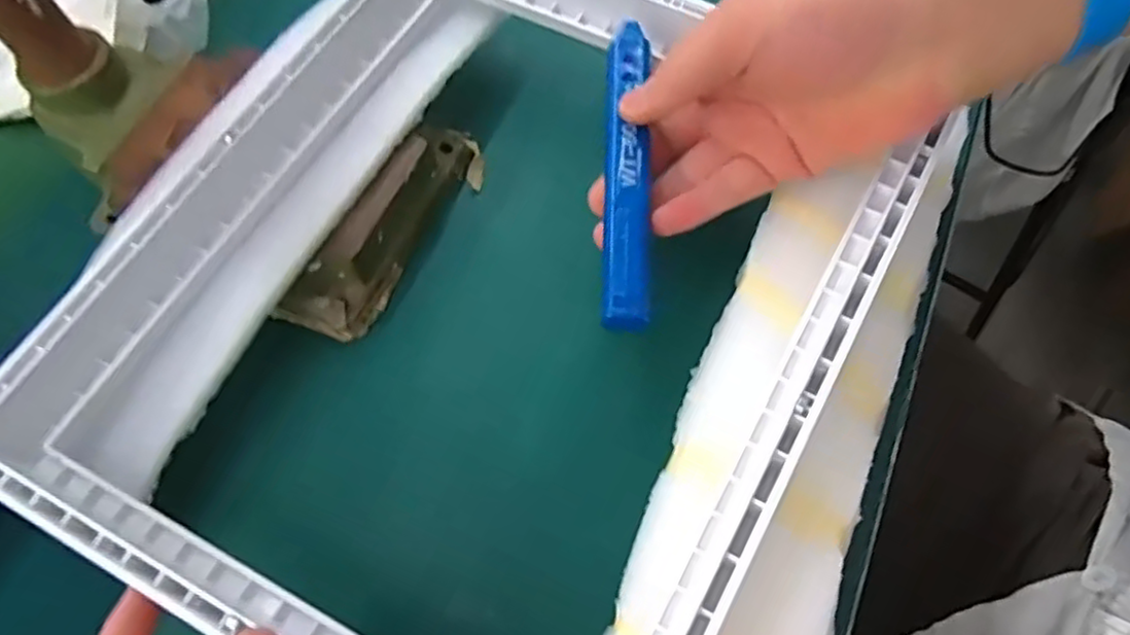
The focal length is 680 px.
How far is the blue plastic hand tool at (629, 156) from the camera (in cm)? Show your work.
Edges: (627, 19), (625, 329)
True span across the view ≈ 13.2 cm
Apparent span = √((627 - 625)² + (329 - 19)²) = 310 px
Distance from the camera = focal length × true span / apparent span = 680 × 13.2 / 310 = 29.0 cm
